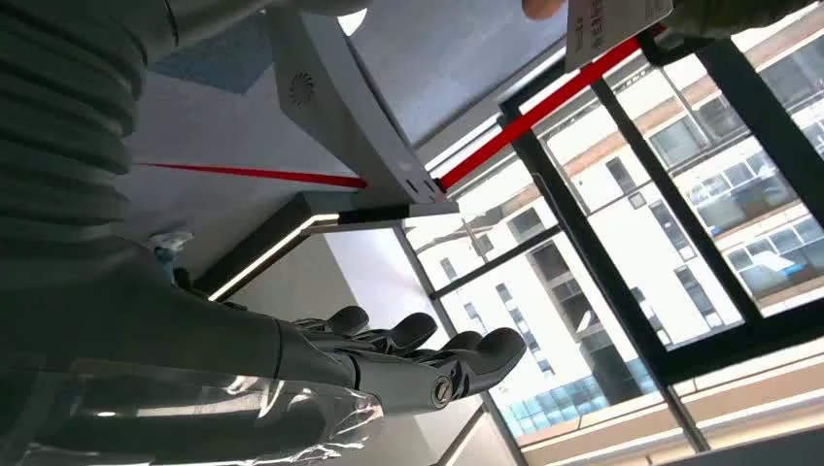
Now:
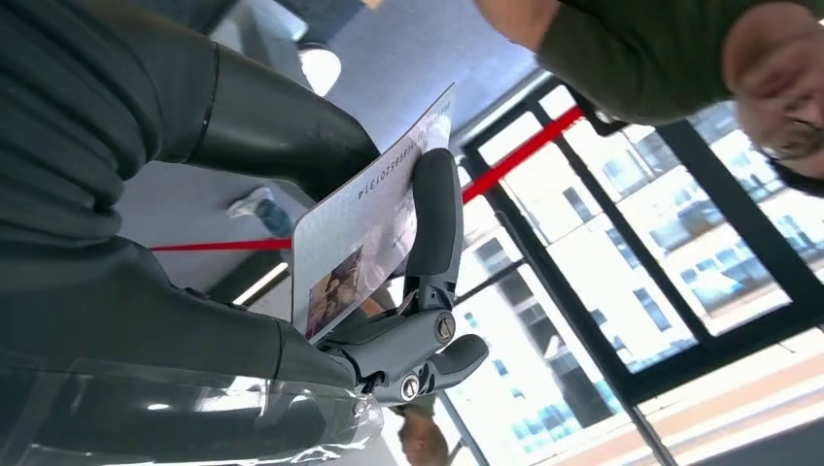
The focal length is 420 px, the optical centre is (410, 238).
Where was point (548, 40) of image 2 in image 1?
out of view
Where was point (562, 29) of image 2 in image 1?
out of view
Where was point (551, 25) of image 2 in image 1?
out of view
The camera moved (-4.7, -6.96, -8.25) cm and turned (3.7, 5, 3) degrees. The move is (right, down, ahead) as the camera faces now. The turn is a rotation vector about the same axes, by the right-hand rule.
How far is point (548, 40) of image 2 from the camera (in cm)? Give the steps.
Same point in image 1: out of view, so can't triangulate
Estimated depth ≈ 66.9 cm
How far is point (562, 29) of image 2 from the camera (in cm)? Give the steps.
Same point in image 1: out of view, so can't triangulate
Estimated depth ≈ 65.5 cm
